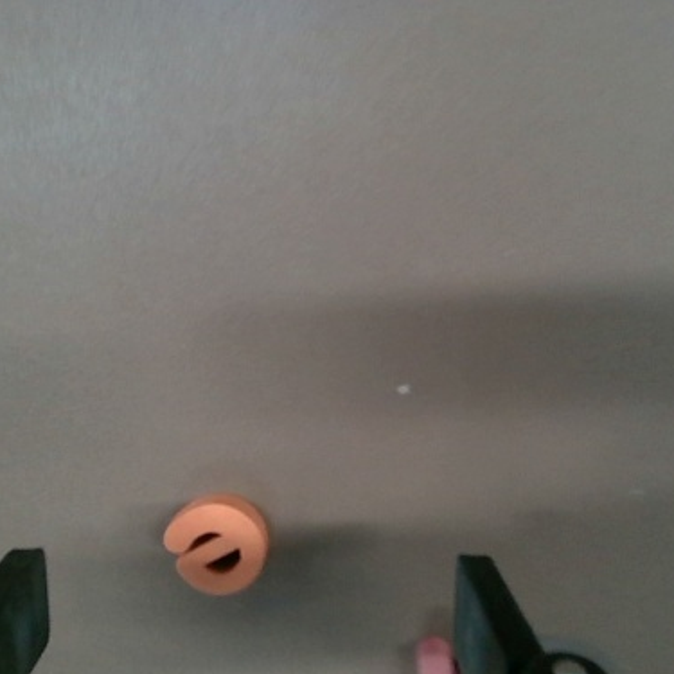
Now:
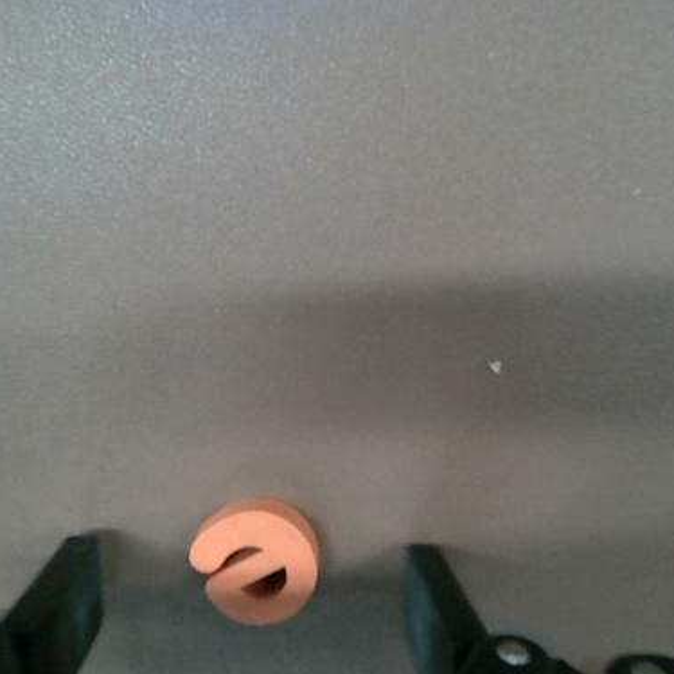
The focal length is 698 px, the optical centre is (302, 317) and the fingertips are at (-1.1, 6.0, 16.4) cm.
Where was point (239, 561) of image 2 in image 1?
[203, 544]
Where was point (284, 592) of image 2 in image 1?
[239, 567]
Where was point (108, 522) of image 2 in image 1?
[92, 507]
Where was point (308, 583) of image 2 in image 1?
[258, 560]
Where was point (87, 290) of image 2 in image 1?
[78, 297]
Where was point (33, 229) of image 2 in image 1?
[27, 235]
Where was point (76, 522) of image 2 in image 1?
[59, 509]
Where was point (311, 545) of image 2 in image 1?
[261, 531]
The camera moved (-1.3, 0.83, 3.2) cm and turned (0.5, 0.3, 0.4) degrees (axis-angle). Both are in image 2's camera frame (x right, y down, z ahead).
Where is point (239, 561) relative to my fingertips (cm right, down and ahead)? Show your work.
Match in image 1: (203, 544)
Lens distortion: small
With the camera's turn undone = (203, 544) rotated by (-0.5, -0.3, -0.4) degrees = (201, 552)
Shift in x = 201 - 239 = -38 px
Pixels from centre = 201 - 302 = -101 px
Depth = (focal length * move right - pixels from centre * move ahead) / shift = (698 * (-1.3) - (-101) * 3.2) / (-38) = (-907.4 - (-323.2)) / (-38) = -584.2 / (-38) = 15.4 cm
Right of the camera = (x - centre x) * depth / focal length = (239 - 302) * 15.4 / 698 = -1.4 cm
Down from the camera = (y - centre y) * depth / focal length = (561 - 317) * 15.4 / 698 = 5.4 cm
From the fingertips = (right, down, depth) - fingertips = (-1.4, 5.4, 15.4) - (-1.1, 6.0, 16.4) = (-0.3, -0.6, -1.0) cm
Between the fingers? yes
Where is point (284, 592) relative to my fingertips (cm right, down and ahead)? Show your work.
Match in image 1: (239, 567)
Lens distortion: small
With the camera's turn undone = (239, 567) rotated by (-0.5, -0.3, -0.4) degrees = (237, 574)
Shift in x = 237 - 284 = -47 px
Pixels from centre = 237 - 302 = -65 px
Depth = (focal length * move right - pixels from centre * move ahead) / shift = (698 * (-1.3) - (-65) * 3.2) / (-47) = (-907.4 - (-208)) / (-47) = -699.4 / (-47) = 14.9 cm
Right of the camera = (x - centre x) * depth / focal length = (284 - 302) * 14.9 / 698 = -0.4 cm
Down from the camera = (y - centre y) * depth / focal length = (592 - 317) * 14.9 / 698 = 5.9 cm
From the fingertips = (right, down, depth) - fingertips = (-0.4, 5.9, 14.9) - (-1.1, 6.0, 16.4) = (0.7, -0.1, -1.5) cm
Between the fingers? yes
